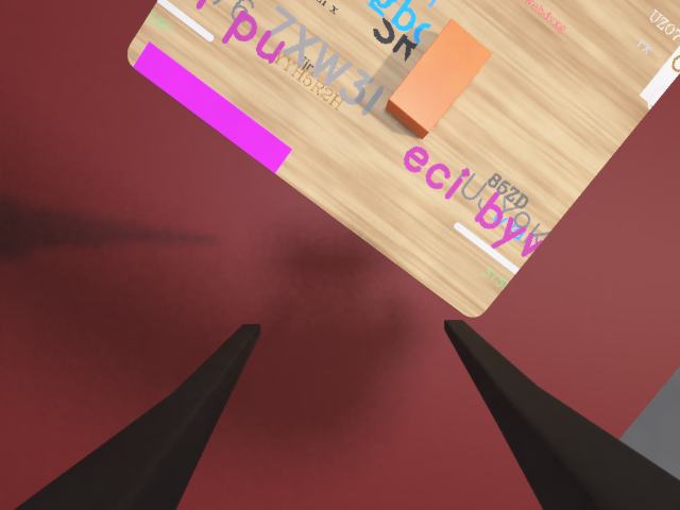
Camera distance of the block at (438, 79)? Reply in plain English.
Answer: The camera is separated from the block at (438, 79) by 0.229 m.
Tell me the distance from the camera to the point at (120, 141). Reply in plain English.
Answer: The depth of the point at (120, 141) is 0.261 m.
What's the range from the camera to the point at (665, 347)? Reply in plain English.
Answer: The range from the camera to the point at (665, 347) is 0.268 m.
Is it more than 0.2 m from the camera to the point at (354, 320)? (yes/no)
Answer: yes
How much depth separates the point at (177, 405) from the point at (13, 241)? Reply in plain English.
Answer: The range offset of the point at (13, 241) beyond the point at (177, 405) is 0.186 m.
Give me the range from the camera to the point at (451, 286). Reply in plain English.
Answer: The camera is separated from the point at (451, 286) by 0.266 m.
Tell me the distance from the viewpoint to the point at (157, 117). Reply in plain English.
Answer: The point at (157, 117) appears at a camera distance of 0.258 m.
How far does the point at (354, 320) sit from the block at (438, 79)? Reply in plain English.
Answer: A string stretched from the block at (438, 79) to the point at (354, 320) would measure 0.164 m.
